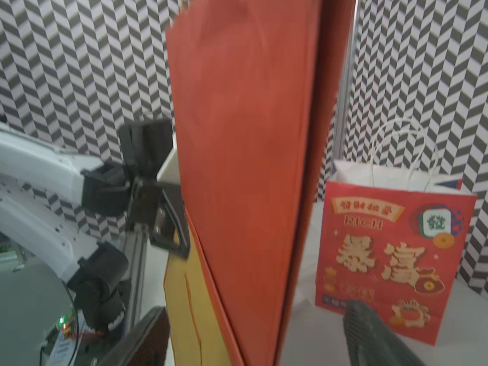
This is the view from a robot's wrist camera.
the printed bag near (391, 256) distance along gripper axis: 23 centimetres
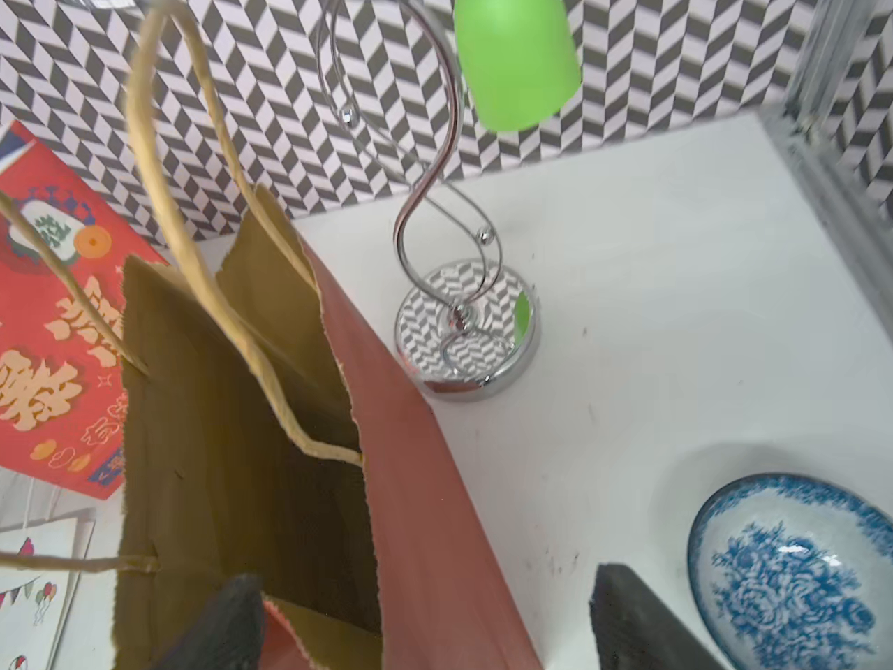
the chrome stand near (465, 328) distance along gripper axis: 33 centimetres
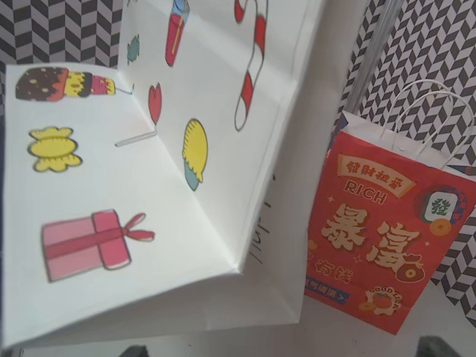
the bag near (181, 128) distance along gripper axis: 9 centimetres
